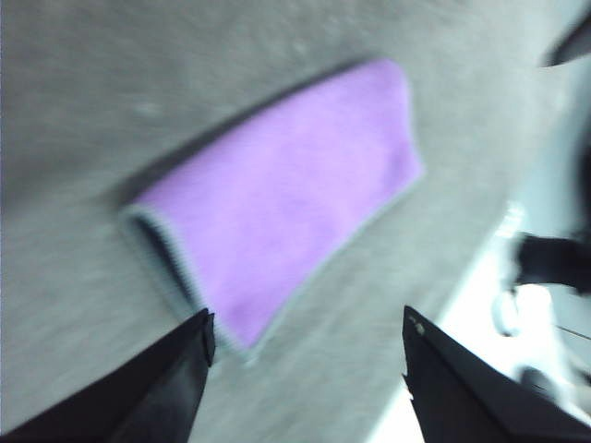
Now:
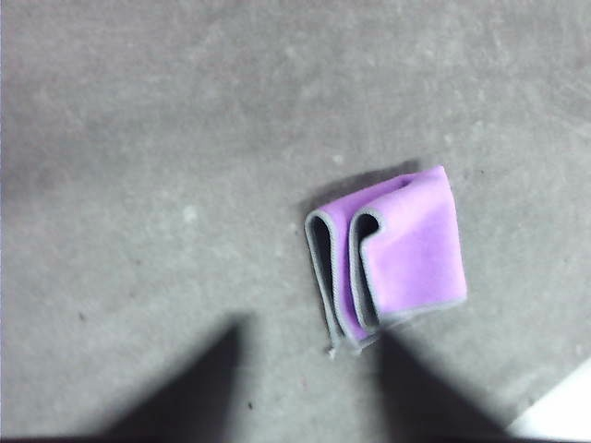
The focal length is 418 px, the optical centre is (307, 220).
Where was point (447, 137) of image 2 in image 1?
[305, 47]
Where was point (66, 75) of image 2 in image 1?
out of view
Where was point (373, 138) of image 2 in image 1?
[203, 68]
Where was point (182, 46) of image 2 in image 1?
out of view
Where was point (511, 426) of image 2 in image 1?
on the gripper
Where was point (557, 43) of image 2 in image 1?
out of view
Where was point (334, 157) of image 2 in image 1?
[149, 108]
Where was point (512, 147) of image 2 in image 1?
[382, 47]
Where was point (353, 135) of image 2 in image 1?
[170, 68]
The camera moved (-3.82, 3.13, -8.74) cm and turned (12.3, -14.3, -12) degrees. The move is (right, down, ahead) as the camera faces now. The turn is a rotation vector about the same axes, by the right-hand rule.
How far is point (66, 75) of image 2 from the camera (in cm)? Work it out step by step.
In image 1: out of view, so can't triangulate
Estimated depth ~ 24.5 cm
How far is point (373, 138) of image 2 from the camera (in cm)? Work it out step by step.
In image 1: (203, 68)
Lens distortion: small
Without the rotation = (203, 68) rotated by (-12.3, 14.3, 12) degrees = (334, 159)
Parallax in x = 334 - 373 = -39 px
Pixels from centre = 334 - 307 = 27 px
Depth = (focal length * move right - pixels from centre * move ahead) / parallax = (418 * (-3.82) - 27 * (-8.74)) / (-39) = (-1596.76 - (-235.98)) / (-39) = -1360.78 / (-39) = 34.9 cm
